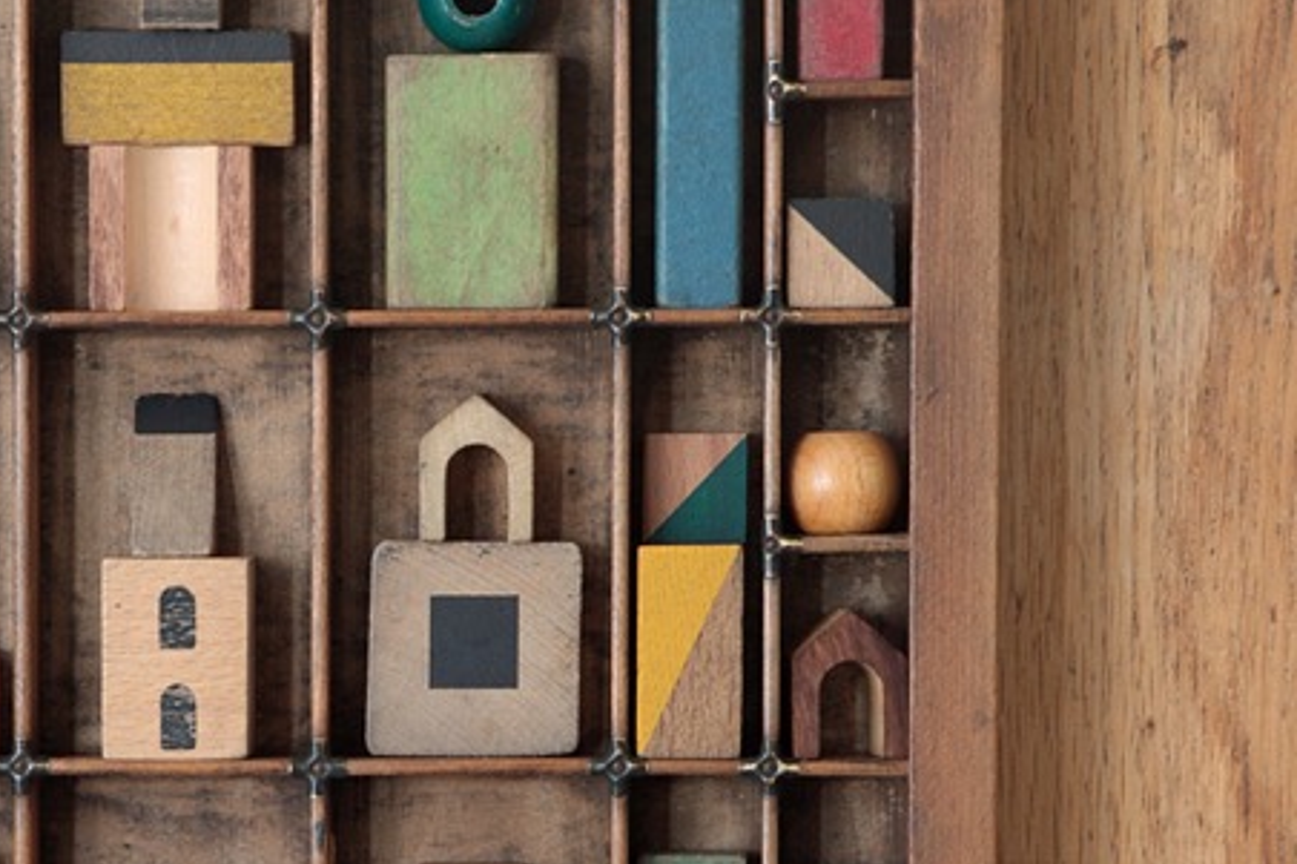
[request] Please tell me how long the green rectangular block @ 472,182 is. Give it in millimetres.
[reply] My estimate is 63 millimetres.
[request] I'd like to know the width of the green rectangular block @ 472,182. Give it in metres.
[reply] Around 0.042 metres across.
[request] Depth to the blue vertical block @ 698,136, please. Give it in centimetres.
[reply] I'd estimate 89.8 centimetres.
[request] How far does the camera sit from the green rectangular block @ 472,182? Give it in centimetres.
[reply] About 90.2 centimetres from the camera.
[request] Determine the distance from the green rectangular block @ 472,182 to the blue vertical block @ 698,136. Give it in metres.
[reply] I'd say 0.058 metres.
